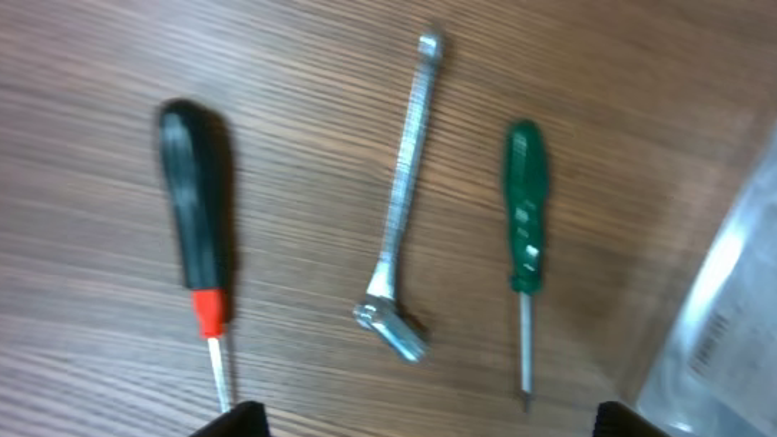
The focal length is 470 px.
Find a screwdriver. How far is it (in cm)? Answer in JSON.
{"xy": [525, 151], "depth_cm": 19.3}
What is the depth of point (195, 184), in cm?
18.1
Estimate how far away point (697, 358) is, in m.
0.231
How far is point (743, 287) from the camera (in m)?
0.225
